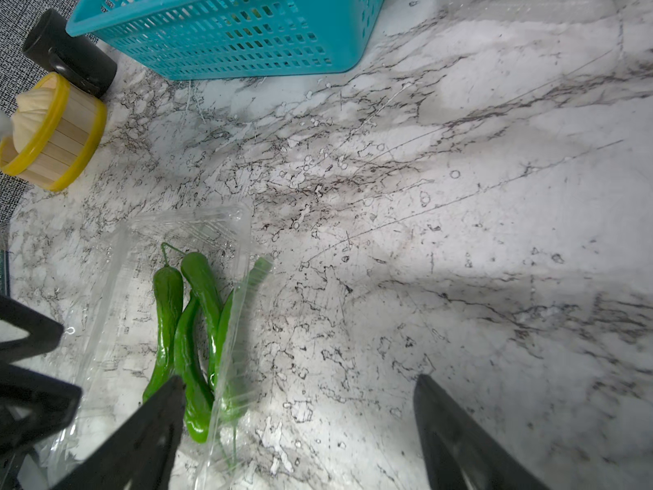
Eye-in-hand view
For the gripped pepper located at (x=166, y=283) and the teal basket located at (x=204, y=38), the object closer to the fingertips of the gripper is the gripped pepper.
Increasing the gripper's distance from the container located at (x=114, y=364) requires a lateral move to the right.
Sliding the container located at (x=114, y=364) over to the teal basket located at (x=204, y=38) would move it in the image in this vertical direction: up.
